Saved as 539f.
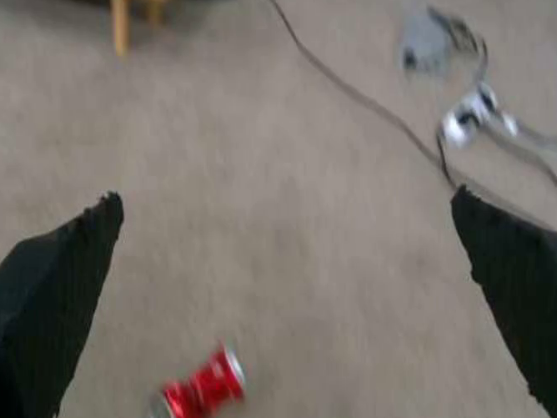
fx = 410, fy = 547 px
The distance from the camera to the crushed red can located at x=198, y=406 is 20.0 inches.
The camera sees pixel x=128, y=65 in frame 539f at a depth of 40.7 inches.
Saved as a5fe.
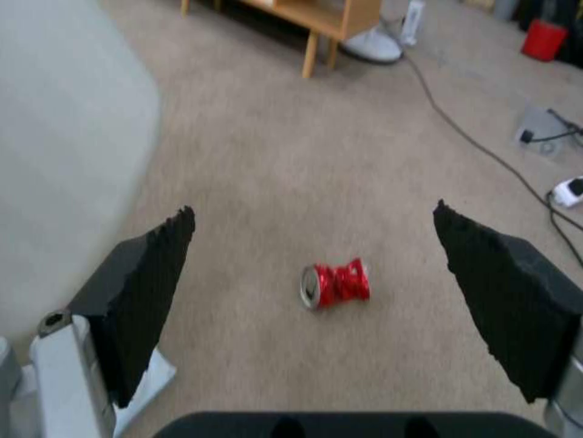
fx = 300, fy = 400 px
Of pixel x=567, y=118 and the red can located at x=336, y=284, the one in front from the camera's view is the red can located at x=336, y=284.
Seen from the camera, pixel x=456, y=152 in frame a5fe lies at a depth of 37.8 inches.
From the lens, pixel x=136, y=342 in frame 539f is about 22.9 inches away.
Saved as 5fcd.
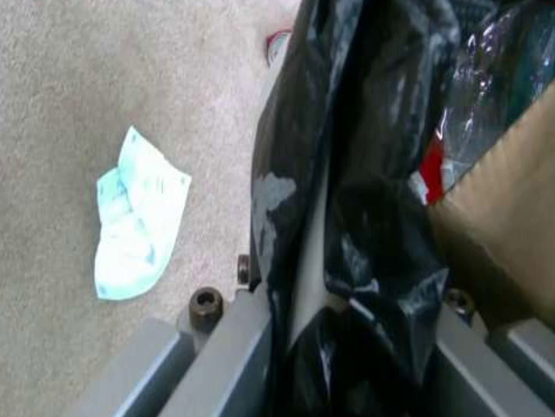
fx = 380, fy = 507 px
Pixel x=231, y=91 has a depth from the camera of 20.3 inches.
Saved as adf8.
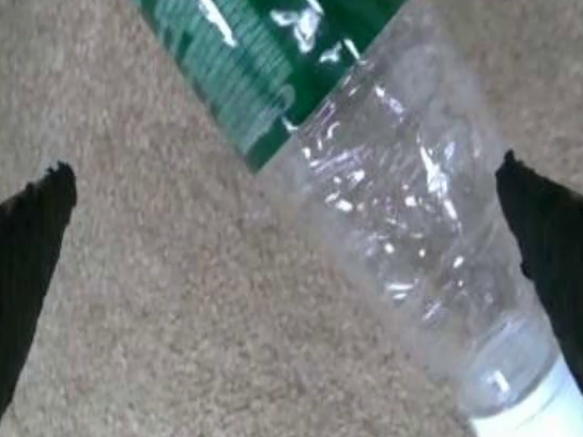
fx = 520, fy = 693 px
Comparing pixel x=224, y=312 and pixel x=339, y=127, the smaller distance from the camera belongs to pixel x=339, y=127.
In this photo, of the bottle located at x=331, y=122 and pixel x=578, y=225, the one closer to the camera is pixel x=578, y=225.
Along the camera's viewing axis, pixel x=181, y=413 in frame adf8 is 7.6 inches out.
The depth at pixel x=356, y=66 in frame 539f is 47.3 inches.
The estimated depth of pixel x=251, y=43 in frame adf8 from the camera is 4.7 inches.
